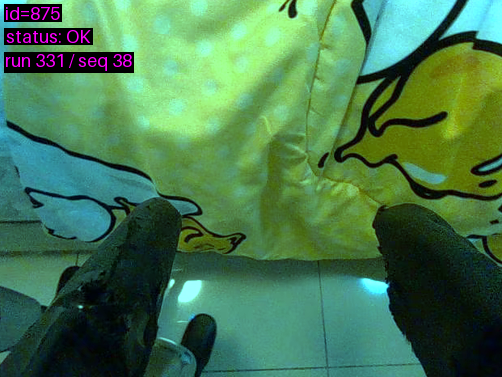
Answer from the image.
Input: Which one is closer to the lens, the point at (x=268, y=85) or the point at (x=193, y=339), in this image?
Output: The point at (x=268, y=85)
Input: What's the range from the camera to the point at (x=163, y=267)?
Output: About 3.1 inches
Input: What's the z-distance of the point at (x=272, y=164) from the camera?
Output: About 11.0 inches
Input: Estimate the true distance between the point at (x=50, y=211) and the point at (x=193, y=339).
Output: About 16.1 inches
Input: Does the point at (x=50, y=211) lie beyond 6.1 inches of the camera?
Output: Yep
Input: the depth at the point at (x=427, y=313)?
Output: About 3.0 inches
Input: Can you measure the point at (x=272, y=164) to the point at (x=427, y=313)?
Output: About 8.3 inches
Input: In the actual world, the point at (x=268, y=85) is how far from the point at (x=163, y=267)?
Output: About 6.6 inches
